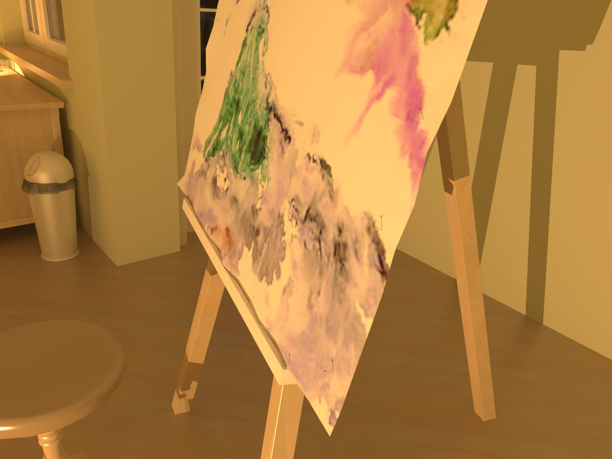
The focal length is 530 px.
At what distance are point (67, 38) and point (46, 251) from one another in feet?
3.39

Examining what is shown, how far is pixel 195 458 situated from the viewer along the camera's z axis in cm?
159

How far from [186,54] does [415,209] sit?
4.70 ft

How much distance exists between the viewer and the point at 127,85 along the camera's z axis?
2349 millimetres

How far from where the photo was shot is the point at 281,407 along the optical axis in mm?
1027

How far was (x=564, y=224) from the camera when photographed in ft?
7.33

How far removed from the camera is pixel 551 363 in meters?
2.15

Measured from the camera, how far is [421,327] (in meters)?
2.32

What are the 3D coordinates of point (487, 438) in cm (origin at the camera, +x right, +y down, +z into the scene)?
(60, 69, 175)

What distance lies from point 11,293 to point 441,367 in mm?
1875

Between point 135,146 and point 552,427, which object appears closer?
point 552,427

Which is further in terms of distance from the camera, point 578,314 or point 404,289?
point 404,289

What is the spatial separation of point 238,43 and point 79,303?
1.54m

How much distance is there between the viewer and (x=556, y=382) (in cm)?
204

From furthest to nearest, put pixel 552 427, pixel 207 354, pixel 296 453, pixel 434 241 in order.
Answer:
1. pixel 434 241
2. pixel 207 354
3. pixel 552 427
4. pixel 296 453

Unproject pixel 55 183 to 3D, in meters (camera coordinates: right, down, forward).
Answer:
(-1.17, -0.22, 2.48)

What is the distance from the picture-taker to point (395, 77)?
69 cm

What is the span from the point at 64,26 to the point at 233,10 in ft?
5.17

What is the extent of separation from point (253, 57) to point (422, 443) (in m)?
1.30

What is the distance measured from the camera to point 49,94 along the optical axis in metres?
2.82

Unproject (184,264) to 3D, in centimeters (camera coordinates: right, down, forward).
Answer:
(-62, 18, 270)

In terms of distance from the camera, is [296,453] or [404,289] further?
[404,289]

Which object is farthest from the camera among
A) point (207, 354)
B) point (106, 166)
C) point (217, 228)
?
point (106, 166)
